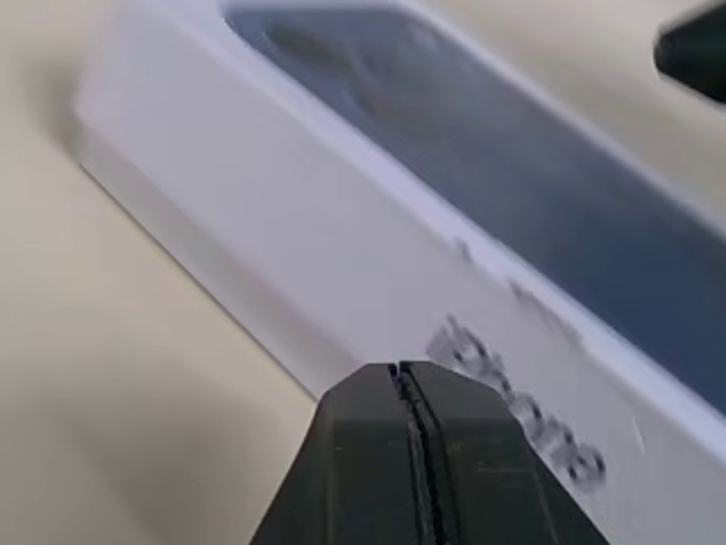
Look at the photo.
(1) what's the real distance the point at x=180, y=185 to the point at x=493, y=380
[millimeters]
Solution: 64 millimeters
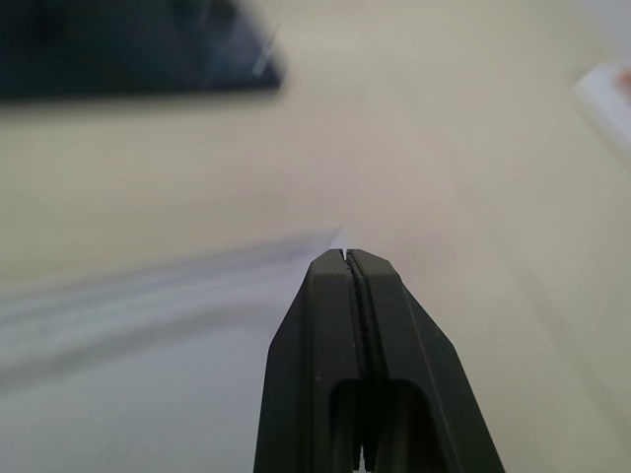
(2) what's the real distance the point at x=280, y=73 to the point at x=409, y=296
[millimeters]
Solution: 187 millimeters
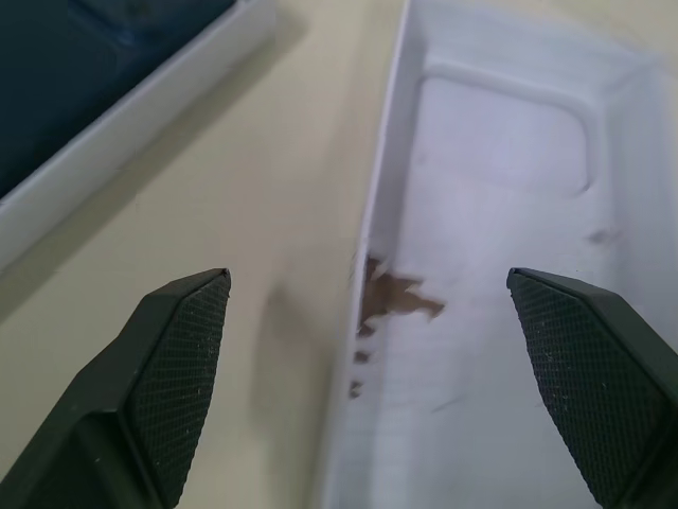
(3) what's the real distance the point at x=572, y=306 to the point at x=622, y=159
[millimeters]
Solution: 146 millimeters
